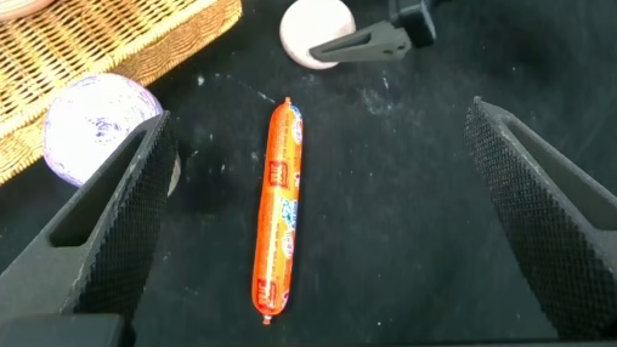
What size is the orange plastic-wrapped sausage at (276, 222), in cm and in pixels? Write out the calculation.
Actual span ≈ 17.7 cm
Edge pixels: (267, 324), (289, 98)
Span in pixels = √((289 − 267)² + (324 − 98)²) = 227 px
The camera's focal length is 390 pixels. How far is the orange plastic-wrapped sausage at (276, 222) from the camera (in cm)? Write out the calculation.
Depth = focal length × actual span ÷ span in pixels = 390 × 17.7 ÷ 227 = 30.4 cm
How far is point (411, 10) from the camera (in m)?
0.26
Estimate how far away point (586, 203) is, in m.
0.09
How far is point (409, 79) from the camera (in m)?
0.39
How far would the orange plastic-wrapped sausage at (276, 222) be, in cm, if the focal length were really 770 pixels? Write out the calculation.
Depth = focal length × actual span ÷ span in pixels = 770 × 17.7 ÷ 227 = 60.0 cm
